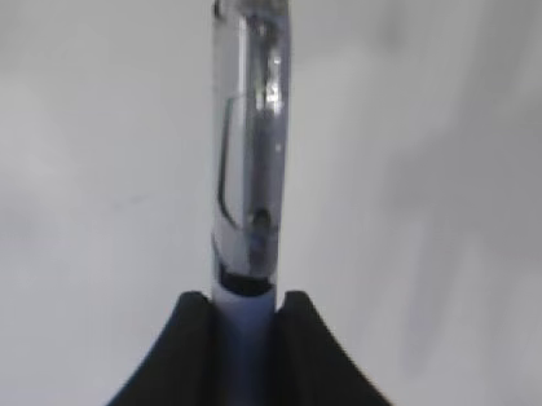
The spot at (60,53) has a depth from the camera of 203mm.
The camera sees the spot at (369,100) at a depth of 209mm.
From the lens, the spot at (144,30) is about 203mm away.
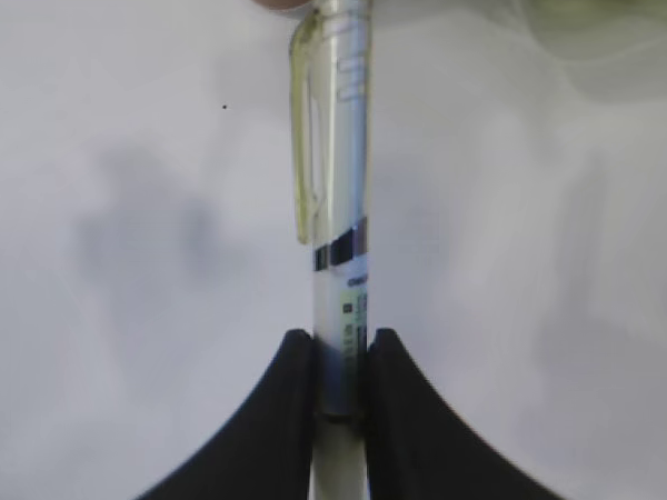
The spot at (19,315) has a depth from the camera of 278mm.
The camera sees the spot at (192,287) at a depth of 276mm.
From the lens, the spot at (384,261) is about 274mm away.
